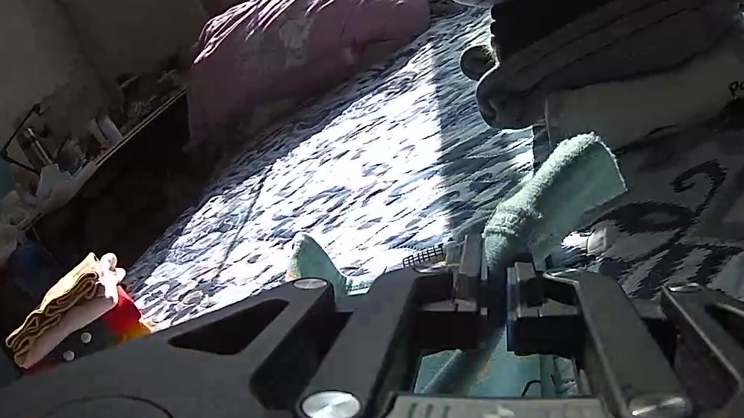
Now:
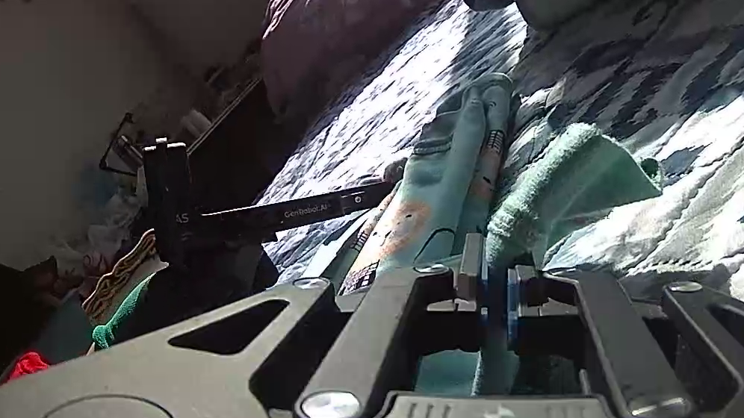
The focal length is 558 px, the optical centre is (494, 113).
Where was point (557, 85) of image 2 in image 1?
[596, 233]
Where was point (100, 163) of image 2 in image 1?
[1, 151]
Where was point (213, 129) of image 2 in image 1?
[124, 142]
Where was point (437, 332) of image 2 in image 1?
on the gripper
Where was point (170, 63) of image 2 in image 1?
[84, 59]
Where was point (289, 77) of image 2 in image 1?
[214, 108]
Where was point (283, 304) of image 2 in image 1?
on the gripper
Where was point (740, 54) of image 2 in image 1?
out of view
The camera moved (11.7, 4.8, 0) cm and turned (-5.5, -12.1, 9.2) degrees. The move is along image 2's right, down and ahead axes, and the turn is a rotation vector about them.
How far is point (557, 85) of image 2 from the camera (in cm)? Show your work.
Same point in image 1: (596, 233)
Lens distortion: small
Without the rotation = (596, 233) rotated by (5.5, 12.1, -9.2) degrees = (737, 156)
Disparity in x = 737 - 557 = 180 px
Pixels from centre = 737 - 494 = 243 px
Depth = (focal length · move right - pixels from centre · move ahead) / disparity = (558 · 11.7 - 243 · 0) / 180 = (6528.6 - 0) / 180 = 6528.6 / 180 = 36.3 cm
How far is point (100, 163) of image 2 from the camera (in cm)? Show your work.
Same point in image 1: (1, 151)
Lens distortion: too large to triangulate
Depth ≈ 165.3 cm
